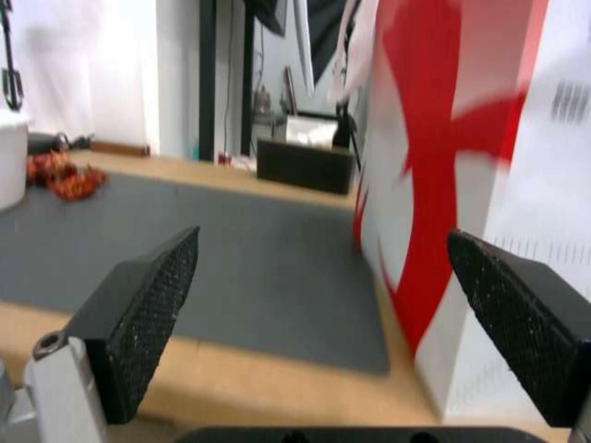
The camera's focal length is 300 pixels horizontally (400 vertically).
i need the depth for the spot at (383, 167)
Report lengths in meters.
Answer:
It's roughly 0.287m from the lens.
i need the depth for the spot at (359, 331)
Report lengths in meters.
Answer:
It's roughly 0.263m from the lens.
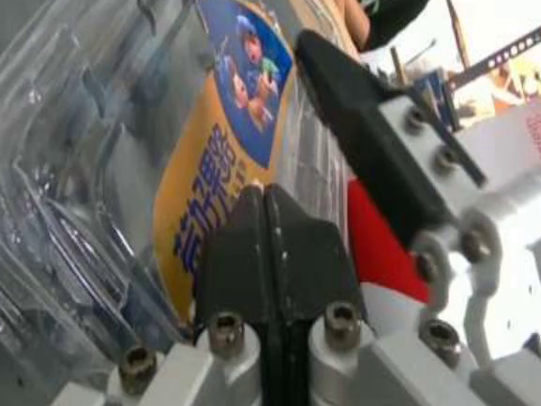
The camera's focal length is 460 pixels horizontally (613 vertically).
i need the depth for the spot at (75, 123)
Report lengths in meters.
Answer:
It's roughly 0.127m from the lens.
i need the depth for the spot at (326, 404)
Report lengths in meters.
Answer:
It's roughly 0.097m from the lens.
